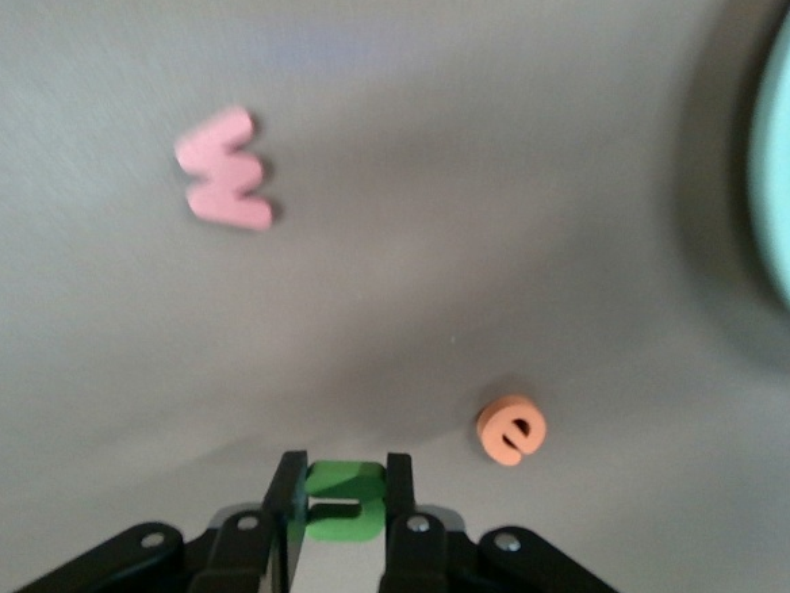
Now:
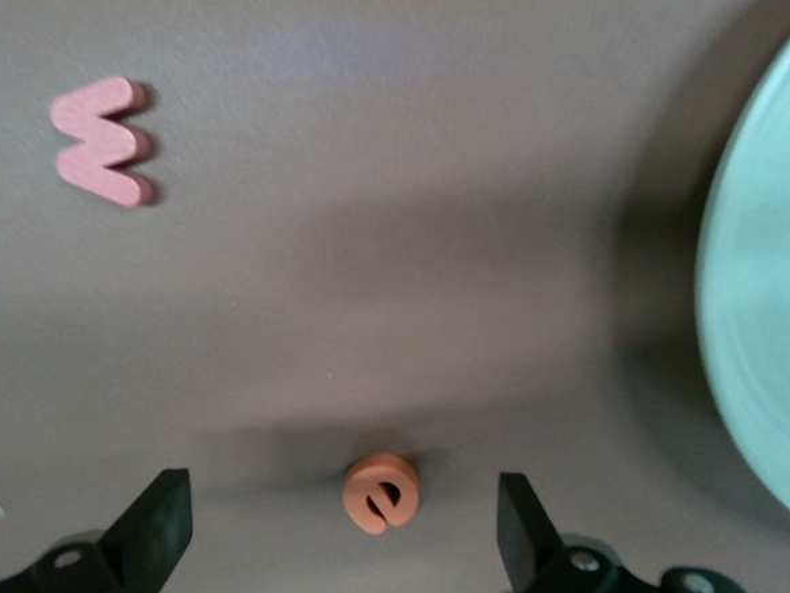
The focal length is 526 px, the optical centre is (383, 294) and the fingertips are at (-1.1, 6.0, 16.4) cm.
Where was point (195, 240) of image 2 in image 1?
[320, 247]
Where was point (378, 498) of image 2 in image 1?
[511, 434]
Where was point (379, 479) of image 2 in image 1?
[510, 418]
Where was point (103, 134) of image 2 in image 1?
[229, 169]
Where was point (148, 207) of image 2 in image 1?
[275, 226]
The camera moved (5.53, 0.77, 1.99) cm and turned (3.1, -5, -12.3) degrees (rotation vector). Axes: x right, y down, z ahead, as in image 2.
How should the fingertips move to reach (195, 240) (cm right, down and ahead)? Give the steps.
Match in image 1: (320, 247)
Lens distortion: small
With the camera's turn undone = (320, 247) rotated by (-3.1, 5, 12.3) degrees = (374, 268)
Shift in x = 374 - 195 = 179 px
Pixels from centre = 374 - 383 = -9 px
Depth = (focal length × move right - pixels from centre × move ahead) / shift = (526 × 5.53 - (-9) × 1.99) / 179 = (2908.78 - (-17.91)) / 179 = 2926.69 / 179 = 16.4 cm
Right of the camera = (x - centre x) × depth / focal length = (195 - 383) × 16.4 / 526 = -5.9 cm
Down from the camera = (y - centre y) × depth / focal length = (240 - 294) × 16.4 / 526 = -1.7 cm
Offset = (right, down, depth) - fingertips = (-5.9, -1.7, 16.4) - (-1.1, 6.0, 16.4) = (-4.8, -7.7, 0.0) cm
Between the fingers? no
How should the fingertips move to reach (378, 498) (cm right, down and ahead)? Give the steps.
Match in image 1: (511, 434)
Lens distortion: small
With the camera's turn undone = (511, 434) rotated by (-3.1, 5, 12.3) degrees = (526, 499)
Shift in x = 526 - 378 = 148 px
Pixels from centre = 526 - 383 = 143 px
Depth = (focal length × move right - pixels from centre × move ahead) / shift = (526 × 5.53 - 143 × 1.99) / 148 = (2908.78 - 284.57) / 148 = 2624.21 / 148 = 17.7 cm
Right of the camera = (x - centre x) × depth / focal length = (378 - 383) × 17.7 / 526 = -0.2 cm
Down from the camera = (y - centre y) × depth / focal length = (498 - 294) × 17.7 / 526 = 6.9 cm
Offset = (right, down, depth) - fingertips = (-0.2, 6.9, 17.7) - (-1.1, 6.0, 16.4) = (0.9, 0.9, 1.3) cm
Between the fingers? maybe
